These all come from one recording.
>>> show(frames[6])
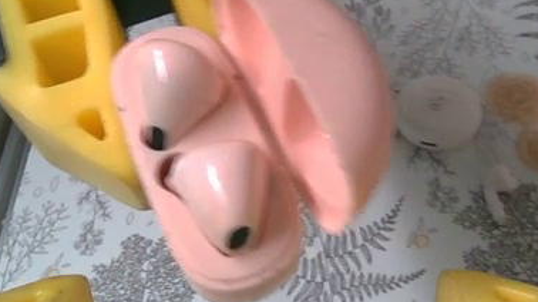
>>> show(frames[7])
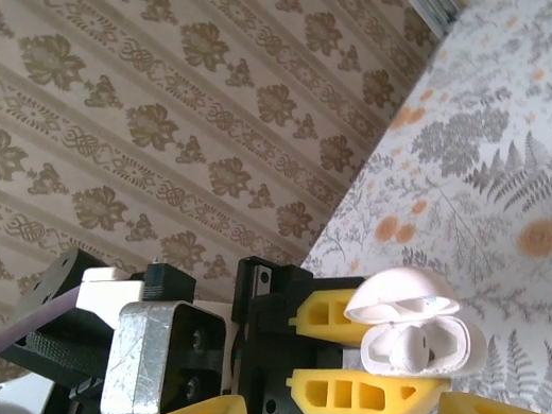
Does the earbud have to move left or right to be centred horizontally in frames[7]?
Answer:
left
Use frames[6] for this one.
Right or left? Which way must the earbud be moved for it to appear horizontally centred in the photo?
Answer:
right
